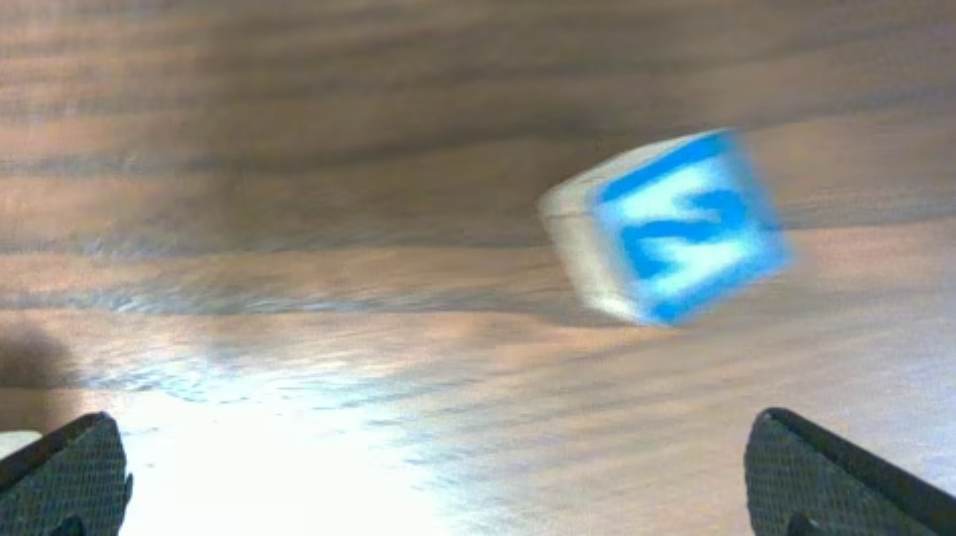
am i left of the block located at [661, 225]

Yes

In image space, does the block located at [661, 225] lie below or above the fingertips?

The block located at [661, 225] appears above the fingertips in the picture.

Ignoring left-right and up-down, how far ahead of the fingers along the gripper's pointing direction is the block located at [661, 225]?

42 millimetres more.

